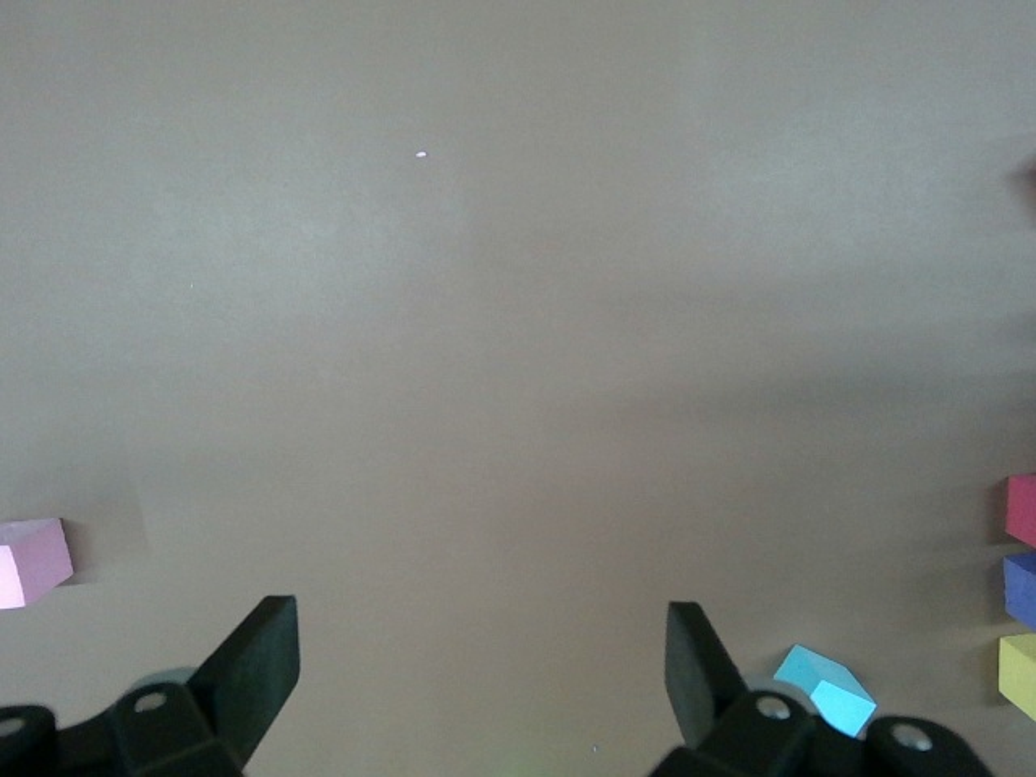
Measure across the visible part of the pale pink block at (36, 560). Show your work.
True size ≈ 7.2 cm
Edge pixels: (36, 520), (36, 599)
Apparent size = 599 - 520 = 79 px
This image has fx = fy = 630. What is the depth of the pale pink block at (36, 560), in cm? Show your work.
Depth = focal length × true size / apparent size = 630 × 7.2 / 79 = 57.4 cm
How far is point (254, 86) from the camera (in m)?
0.521
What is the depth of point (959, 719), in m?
0.656
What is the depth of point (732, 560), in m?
0.616
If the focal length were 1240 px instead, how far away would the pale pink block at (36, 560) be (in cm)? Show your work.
Depth = focal length × true size / apparent size = 1240 × 7.2 / 79 = 113.0 cm
